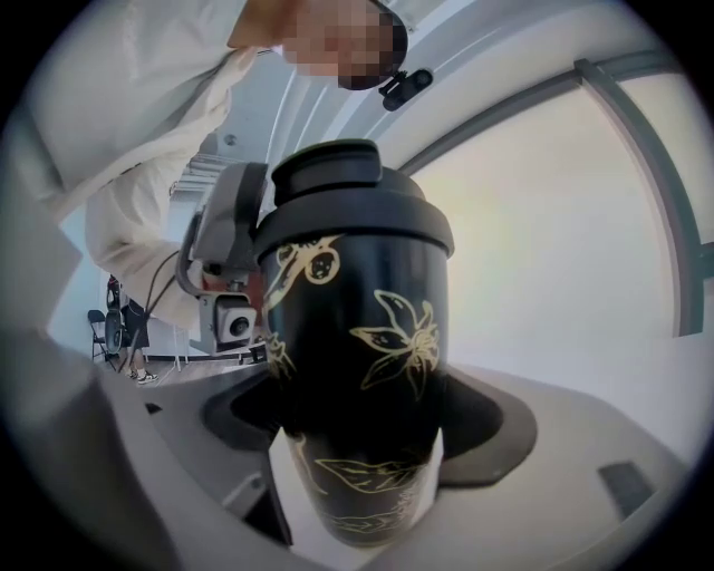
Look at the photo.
Input: Checking: how far is pixel (391, 347) from my camera right now?
Options: 3.3 cm | 6.4 cm | 1.7 cm | 12.3 cm
Output: 6.4 cm
Input: How far away from the viewer does pixel (437, 302) sit?
Options: 33.9 cm | 7.8 cm | 70.7 cm | 16.2 cm
Output: 7.8 cm
Input: Please give distance of pixel (437, 302) from pixel (391, 347).
Options: 2.0 cm | 3.3 cm | 1.2 cm
Output: 3.3 cm
Input: What is the distance between the camera and pixel (340, 236)?
Options: 6.4 cm | 11.0 cm | 19.1 cm
Output: 6.4 cm
Input: i need the depth for pixel (293, 342)
Options: 6.9 cm | 11.6 cm
Output: 6.9 cm
Input: what depth is pixel (396, 319) at
Options: 6.5 cm | 11.6 cm
Output: 6.5 cm
Input: How far off is pixel (308, 186) from pixel (405, 322)?
Options: 11.0 cm | 3.8 cm | 5.4 cm | 7.7 cm
Output: 7.7 cm
Input: Would you say pixel (405, 322) sits under 13 cm away from the camera?
Options: Yes | No
Output: Yes
